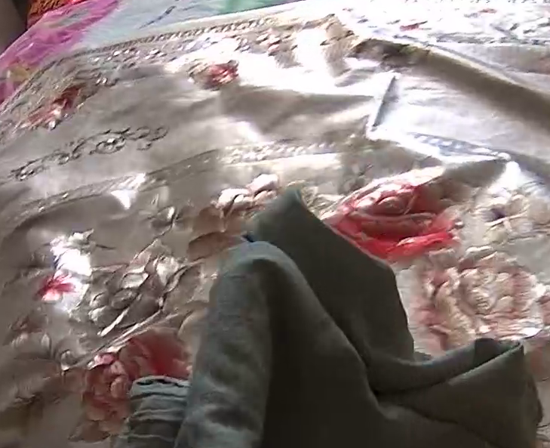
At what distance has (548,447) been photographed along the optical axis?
0.803 ft

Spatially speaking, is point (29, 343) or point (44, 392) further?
point (29, 343)

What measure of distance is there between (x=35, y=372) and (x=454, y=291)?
0.295 meters

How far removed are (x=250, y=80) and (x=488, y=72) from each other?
0.270m

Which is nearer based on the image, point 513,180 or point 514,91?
point 513,180

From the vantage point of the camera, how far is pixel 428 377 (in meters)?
0.186

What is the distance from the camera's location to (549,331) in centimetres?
29.5

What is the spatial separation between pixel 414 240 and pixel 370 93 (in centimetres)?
20.9

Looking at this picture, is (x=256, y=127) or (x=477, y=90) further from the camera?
(x=256, y=127)

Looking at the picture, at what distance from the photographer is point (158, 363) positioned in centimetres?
35.3

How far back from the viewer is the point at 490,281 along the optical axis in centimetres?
33.7

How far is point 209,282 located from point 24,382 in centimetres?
15.5

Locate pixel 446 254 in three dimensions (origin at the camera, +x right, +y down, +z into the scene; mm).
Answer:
(114, 18, 364)

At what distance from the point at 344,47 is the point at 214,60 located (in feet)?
0.598

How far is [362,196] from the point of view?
1.411 ft

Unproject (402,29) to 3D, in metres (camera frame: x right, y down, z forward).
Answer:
(0.152, -0.233, 0.628)

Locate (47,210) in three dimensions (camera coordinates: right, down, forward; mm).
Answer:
(-231, -19, 543)

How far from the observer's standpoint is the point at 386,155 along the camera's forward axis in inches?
18.04

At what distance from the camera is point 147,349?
1.190 ft

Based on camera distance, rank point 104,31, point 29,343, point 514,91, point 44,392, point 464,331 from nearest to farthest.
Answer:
point 464,331 < point 44,392 < point 29,343 < point 514,91 < point 104,31

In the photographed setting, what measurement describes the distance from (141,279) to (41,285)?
0.095 meters

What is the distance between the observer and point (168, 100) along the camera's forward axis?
666 millimetres

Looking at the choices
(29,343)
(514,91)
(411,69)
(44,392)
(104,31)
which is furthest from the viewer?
(104,31)
